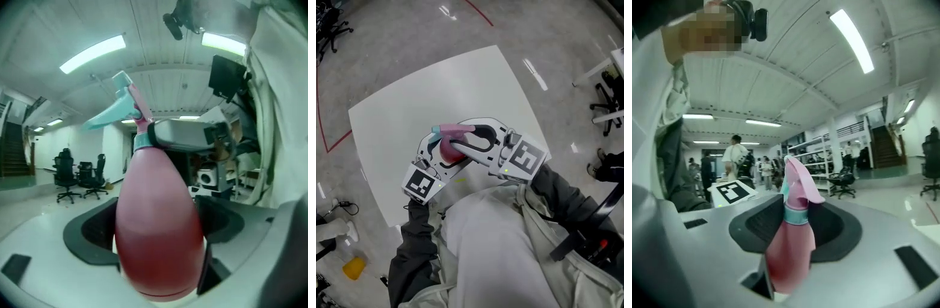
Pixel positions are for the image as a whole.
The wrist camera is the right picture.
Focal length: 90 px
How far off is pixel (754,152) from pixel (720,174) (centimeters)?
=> approximately 231.6 centimeters
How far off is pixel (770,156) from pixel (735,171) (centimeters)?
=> approximately 399.7 centimeters
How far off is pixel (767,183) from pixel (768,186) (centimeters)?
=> approximately 16.9 centimeters
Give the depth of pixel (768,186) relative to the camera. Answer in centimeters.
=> approximately 370.6 centimeters
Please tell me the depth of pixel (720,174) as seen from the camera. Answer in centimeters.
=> approximately 450.1 centimeters
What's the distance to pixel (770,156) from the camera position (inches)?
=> approximately 215.1 inches
